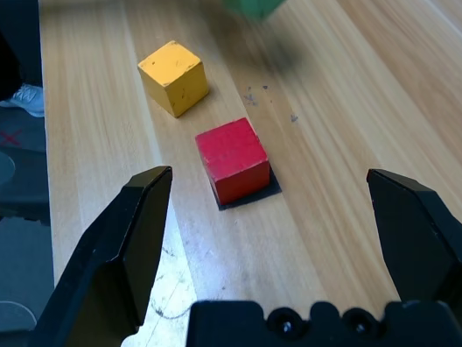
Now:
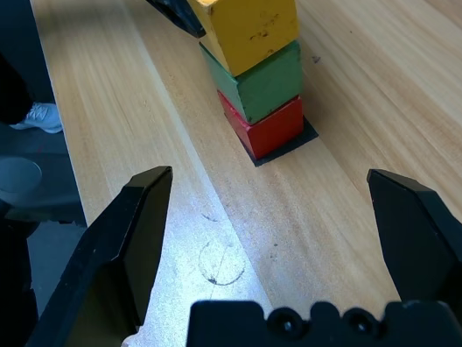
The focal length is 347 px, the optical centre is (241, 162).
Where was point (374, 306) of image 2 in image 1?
out of view
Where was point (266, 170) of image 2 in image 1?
[228, 216]
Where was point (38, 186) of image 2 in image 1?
[10, 181]
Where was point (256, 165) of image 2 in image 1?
[220, 209]
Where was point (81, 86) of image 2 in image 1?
[71, 99]
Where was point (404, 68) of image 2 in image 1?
[369, 143]
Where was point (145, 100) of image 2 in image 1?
[130, 125]
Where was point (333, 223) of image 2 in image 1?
[279, 276]
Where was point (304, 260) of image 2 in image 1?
hidden
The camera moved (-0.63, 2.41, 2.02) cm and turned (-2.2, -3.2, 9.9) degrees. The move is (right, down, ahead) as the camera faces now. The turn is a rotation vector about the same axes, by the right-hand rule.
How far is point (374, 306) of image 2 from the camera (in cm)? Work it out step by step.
In image 1: out of view, so can't triangulate
Depth by eye ≈ 18.4 cm
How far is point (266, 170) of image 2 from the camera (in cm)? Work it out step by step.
In image 1: (228, 216)
Lens distortion: small
Without the rotation = (228, 216) rotated by (2.2, 3.2, -9.9) degrees = (256, 202)
Disparity in y = 202 − 170 = 32 px
Pixels from centre = 202 − 162 = 40 px
Depth = (focal length × move down − pixels from centre × move ahead) ÷ disparity = (347 × 2.41 − 40 × 2.02) ÷ 32 = (836.27 − 80.8) ÷ 32 = 755.47 ÷ 32 = 23.6 cm
